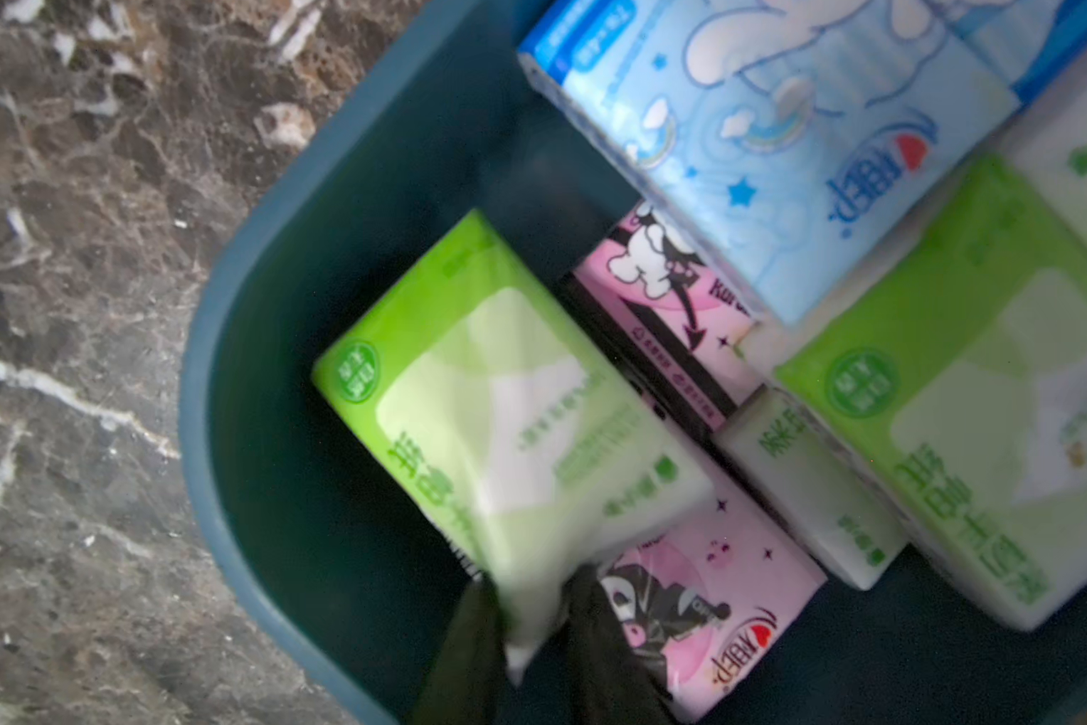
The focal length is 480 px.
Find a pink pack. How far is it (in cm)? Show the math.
Pixel: (644, 276)
Opposite edges: (608, 237), (747, 397)
Span in the image = sqrt((747 - 608)^2 + (397 - 237)^2) = 212 px
Actual span: about 4.9 cm
Distance from the camera = focal length * actual span / span in the image = 480 * 4.9 / 212 = 11.1 cm
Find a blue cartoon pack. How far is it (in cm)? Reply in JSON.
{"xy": [749, 62], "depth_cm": 8.2}
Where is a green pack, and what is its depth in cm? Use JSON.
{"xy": [1024, 418], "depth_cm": 8.4}
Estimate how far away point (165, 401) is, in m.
0.144
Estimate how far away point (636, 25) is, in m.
0.083
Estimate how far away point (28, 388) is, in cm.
14.3
